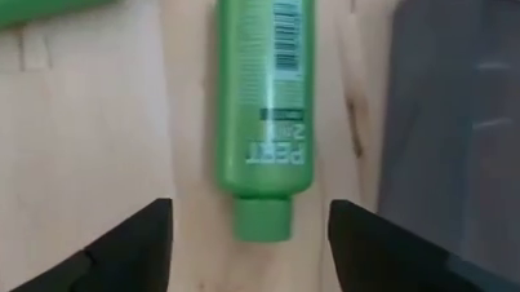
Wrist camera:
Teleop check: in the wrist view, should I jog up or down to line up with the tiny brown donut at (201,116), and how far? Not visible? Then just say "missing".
missing
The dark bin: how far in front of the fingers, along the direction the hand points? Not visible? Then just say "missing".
roughly 8.3 cm
